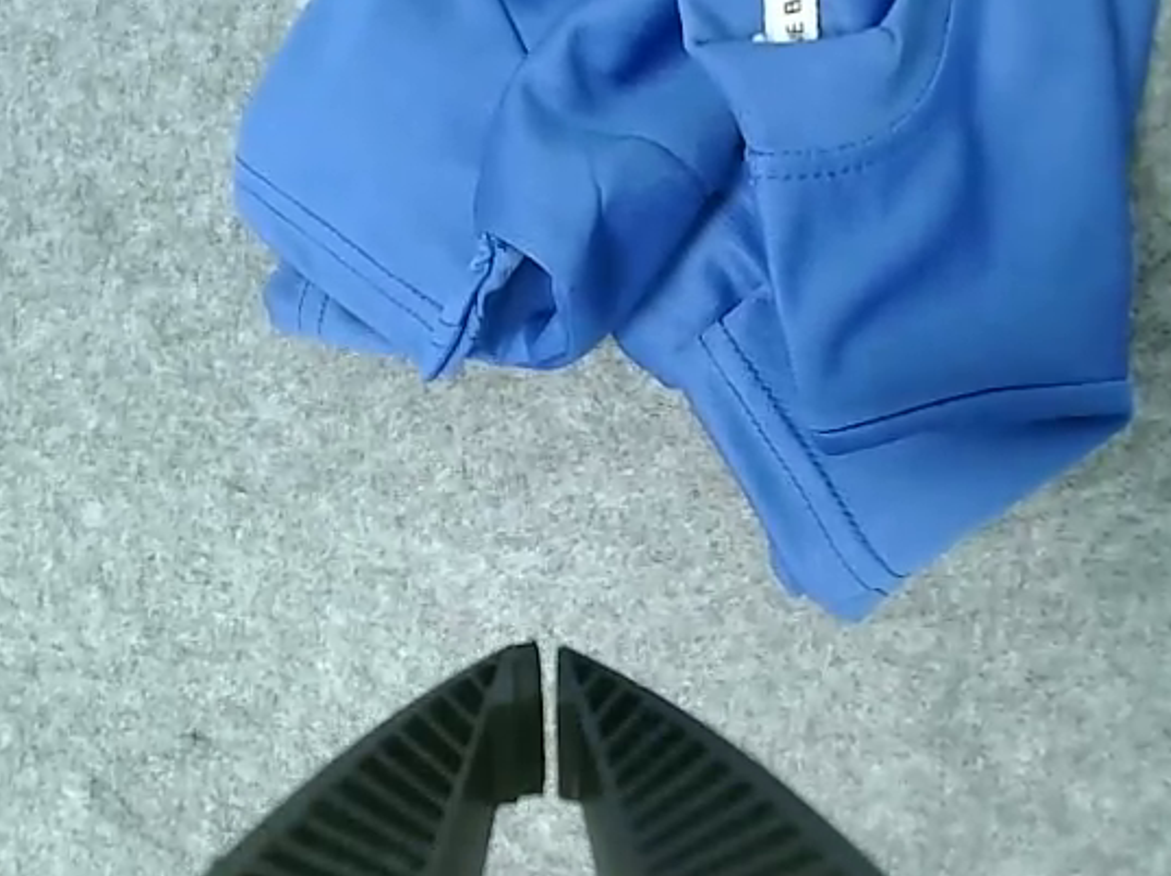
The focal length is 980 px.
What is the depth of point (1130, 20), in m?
0.205
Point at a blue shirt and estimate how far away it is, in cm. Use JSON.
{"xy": [777, 262], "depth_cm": 18.9}
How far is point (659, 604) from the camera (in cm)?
26.2
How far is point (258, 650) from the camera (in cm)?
30.4
